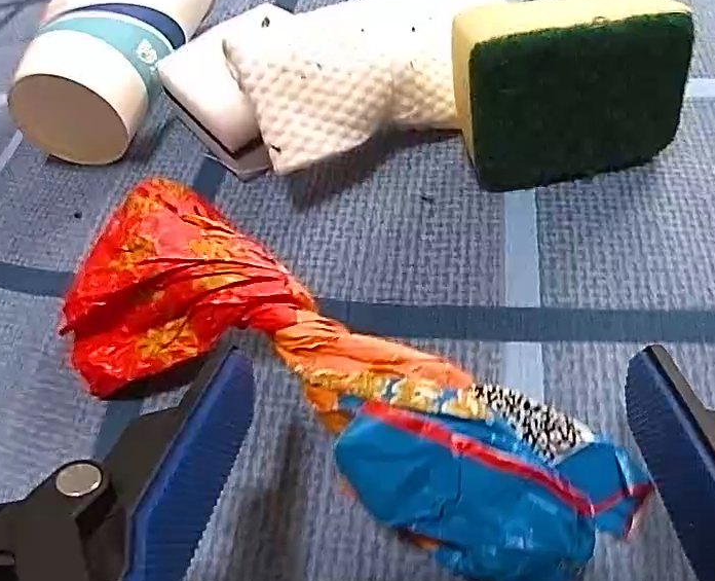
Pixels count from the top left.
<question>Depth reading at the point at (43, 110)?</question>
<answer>8 inches</answer>
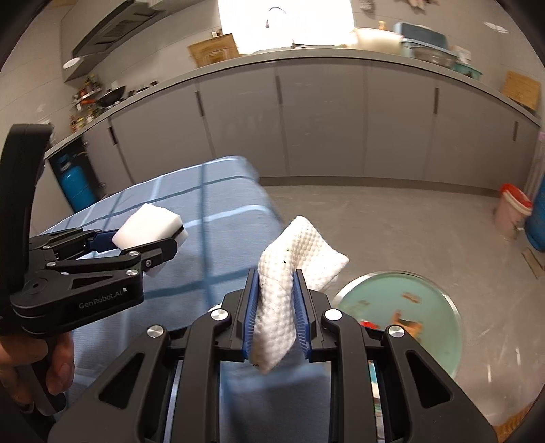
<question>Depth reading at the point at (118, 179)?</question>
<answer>55 inches</answer>
